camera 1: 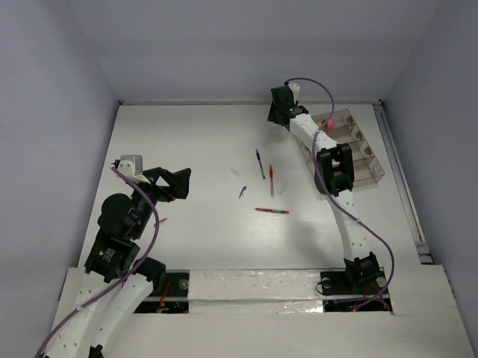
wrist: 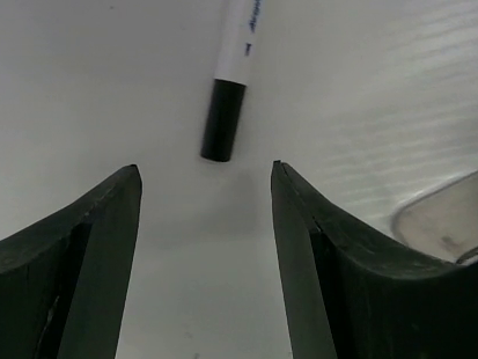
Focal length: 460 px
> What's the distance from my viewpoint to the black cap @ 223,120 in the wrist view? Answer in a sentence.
Its depth is about 7.0 inches.
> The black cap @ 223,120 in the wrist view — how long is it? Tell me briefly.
1.2 inches or so.
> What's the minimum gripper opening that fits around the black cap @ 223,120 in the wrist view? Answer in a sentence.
That'd be about 0.4 inches.
